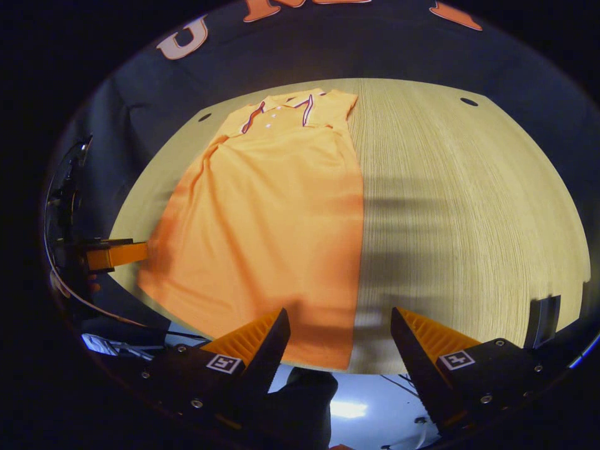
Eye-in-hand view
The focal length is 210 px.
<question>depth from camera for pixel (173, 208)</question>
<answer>12.0 inches</answer>
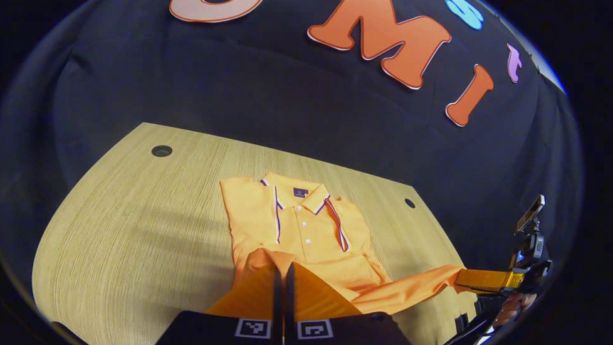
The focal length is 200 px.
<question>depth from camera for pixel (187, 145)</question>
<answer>19.0 inches</answer>
